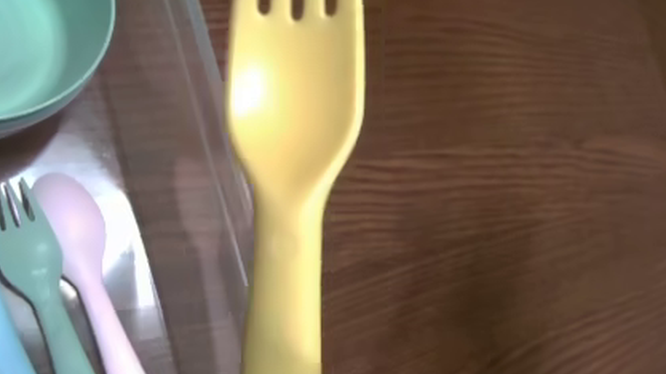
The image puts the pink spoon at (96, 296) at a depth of 24.1 centimetres.
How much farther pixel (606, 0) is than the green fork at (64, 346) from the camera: 46.1 centimetres.
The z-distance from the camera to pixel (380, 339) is 34.3 centimetres.
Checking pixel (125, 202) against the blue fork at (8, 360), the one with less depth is the blue fork at (8, 360).
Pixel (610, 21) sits 67.7 centimetres from the camera.
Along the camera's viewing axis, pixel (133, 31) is 29.2 centimetres out.
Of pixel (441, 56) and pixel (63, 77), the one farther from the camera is pixel (441, 56).
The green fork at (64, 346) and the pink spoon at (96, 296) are 2.7 centimetres apart.
